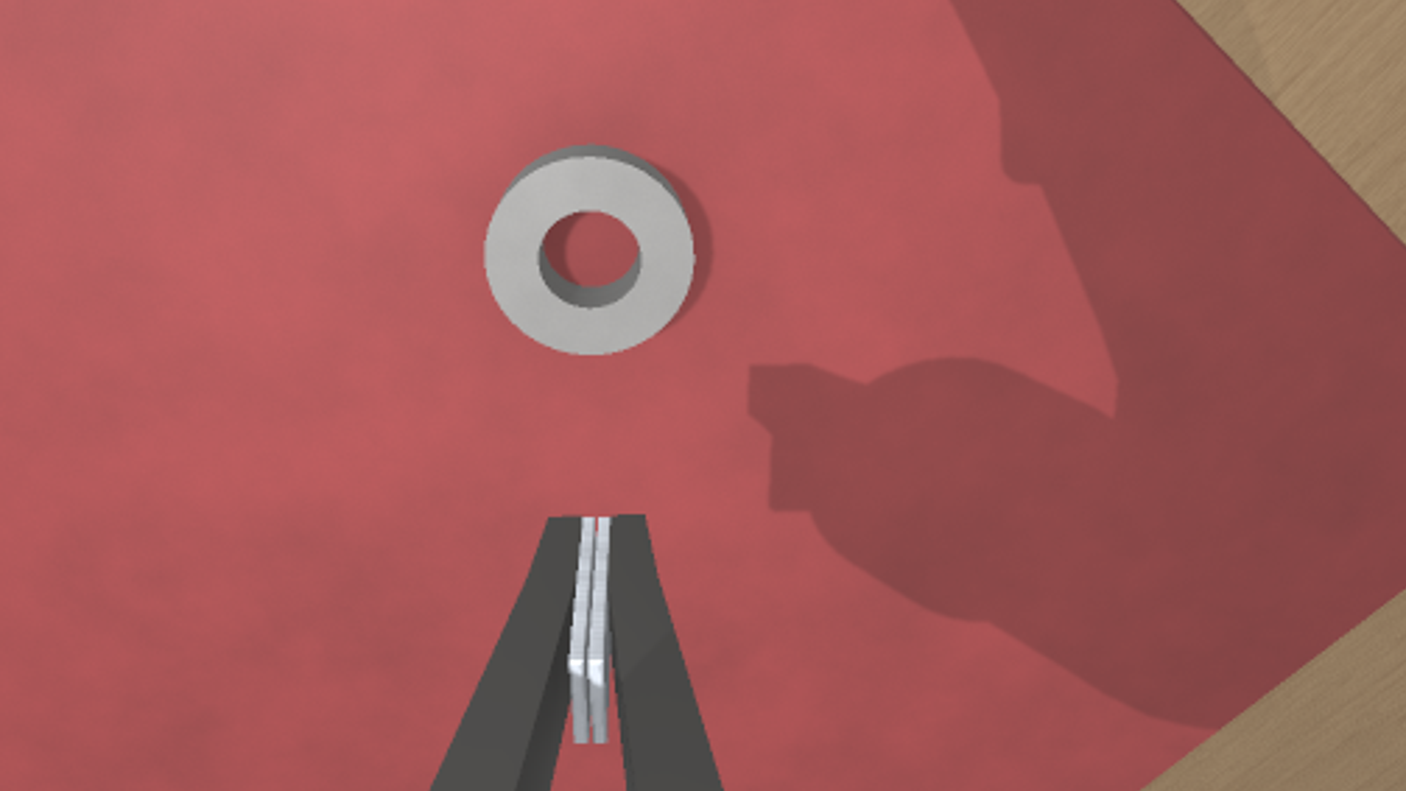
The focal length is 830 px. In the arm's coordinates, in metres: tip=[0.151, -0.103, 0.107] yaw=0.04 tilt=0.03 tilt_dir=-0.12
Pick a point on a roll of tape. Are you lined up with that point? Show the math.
Roll of tape: pixel (580, 306)
Going straight down, the gripper lands at: (603, 321)
Offset right in the picture ≈ -0.008 m
Offset up in the picture ≈ 0.005 m
Picture right, in the arm's axes = (cos(yaw), sin(yaw)) = (cos(0.04), sin(0.04)) = (0.999, 0.040)
Picture up, in the arm's axes = (-sin(yaw), cos(yaw)) = (-0.040, 0.999)
Move = offset right × picture right + offset up × picture up = -0.008 × (0.999, 0.040) + 0.005 × (-0.040, 0.999) = (-0.008, 0.005) m
Target = tip + move = (0.151, -0.103) + (-0.008, 0.005) = (0.143, -0.098) m
Distance to move = √((-0.008)² + 0.005²) = 0.009 m
Lined up (within 0.02 m)? 0.009 < 0.02, so yes
